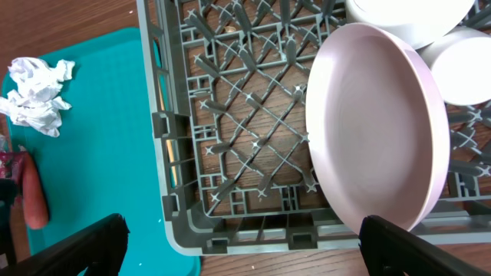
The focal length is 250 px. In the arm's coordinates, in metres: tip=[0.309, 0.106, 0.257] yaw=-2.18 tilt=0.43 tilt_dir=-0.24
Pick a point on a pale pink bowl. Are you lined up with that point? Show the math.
Pale pink bowl: pixel (375, 131)
Spot straight below the gripper: (275, 157)
Offset right in the image ≈ 0.094 m
Offset up in the image ≈ 0.037 m
Image right, in the arm's axes = (cos(yaw), sin(yaw)) = (cos(-2.18), sin(-2.18)) = (-0.572, -0.820)
Image up, in the arm's axes = (-sin(yaw), cos(yaw)) = (0.820, -0.572)
Move = offset right × image right + offset up × image up = 0.094 × (-0.572, -0.820) + 0.037 × (0.820, -0.572) = (-0.023, -0.098) m
Target = tip + move = (0.309, 0.106) + (-0.023, -0.098) = (0.286, 0.008) m
Length of the move = √((-0.023)² + (-0.098)²) = 0.101 m
Lined up (within 0.02 m)? 0.101 ≥ 0.02, so no
